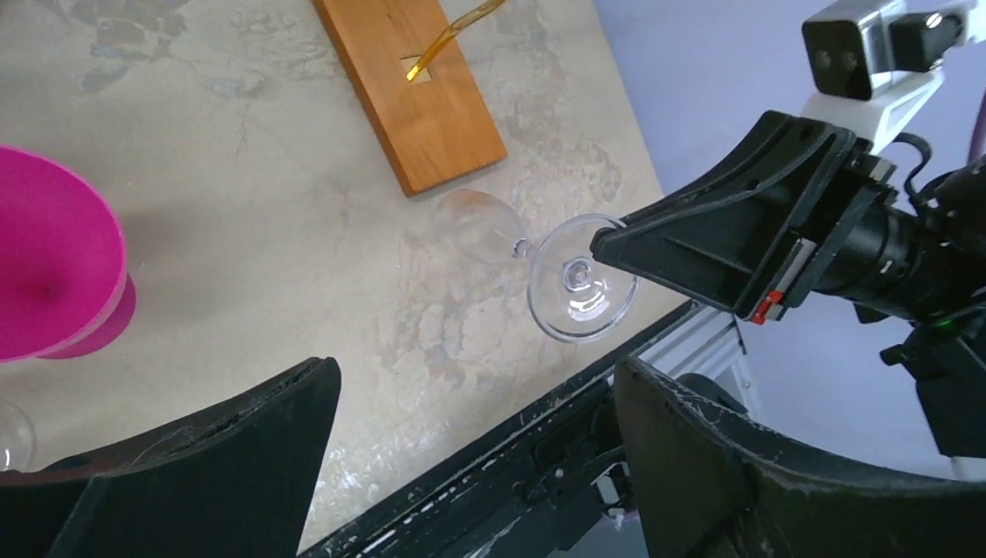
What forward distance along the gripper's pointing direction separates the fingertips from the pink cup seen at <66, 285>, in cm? 10.2
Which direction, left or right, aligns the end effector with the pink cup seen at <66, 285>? left
